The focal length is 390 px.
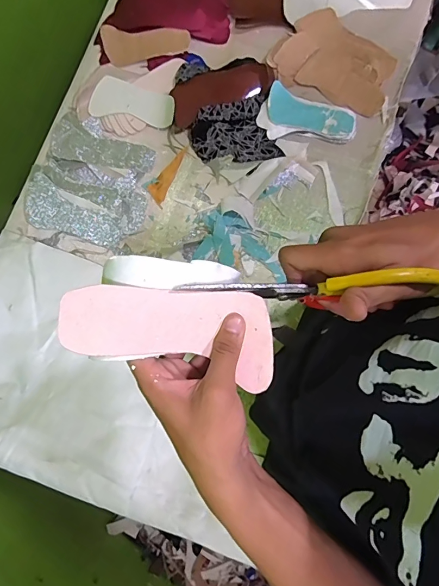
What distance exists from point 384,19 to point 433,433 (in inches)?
33.81

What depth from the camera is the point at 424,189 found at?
1530 millimetres

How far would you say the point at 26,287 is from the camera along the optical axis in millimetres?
677

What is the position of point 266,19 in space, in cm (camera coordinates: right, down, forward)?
(9.1, -53.2, 75.8)

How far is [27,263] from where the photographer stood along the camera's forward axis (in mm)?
677

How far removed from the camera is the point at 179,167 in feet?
2.35

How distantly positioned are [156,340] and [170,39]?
68.1 cm

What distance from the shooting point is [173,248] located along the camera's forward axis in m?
0.68

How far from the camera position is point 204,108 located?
0.71m

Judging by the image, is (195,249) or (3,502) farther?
(3,502)

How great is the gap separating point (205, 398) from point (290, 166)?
1.852ft

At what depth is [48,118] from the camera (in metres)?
1.25

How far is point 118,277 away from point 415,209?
1.52 m

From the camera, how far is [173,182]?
28.08 inches

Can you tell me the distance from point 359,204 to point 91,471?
0.65m

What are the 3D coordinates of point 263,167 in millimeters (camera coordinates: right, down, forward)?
(81, -231, 718)

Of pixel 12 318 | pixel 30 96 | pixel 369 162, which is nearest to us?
pixel 12 318

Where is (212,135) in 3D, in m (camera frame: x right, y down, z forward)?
(-0.013, -0.290, 0.717)

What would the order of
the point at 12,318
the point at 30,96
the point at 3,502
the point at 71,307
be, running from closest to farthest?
1. the point at 71,307
2. the point at 12,318
3. the point at 3,502
4. the point at 30,96

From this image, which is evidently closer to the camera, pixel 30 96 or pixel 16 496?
pixel 16 496

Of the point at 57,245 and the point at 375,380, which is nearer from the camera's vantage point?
the point at 375,380

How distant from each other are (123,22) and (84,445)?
0.78m

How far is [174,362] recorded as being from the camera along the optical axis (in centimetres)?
31.0
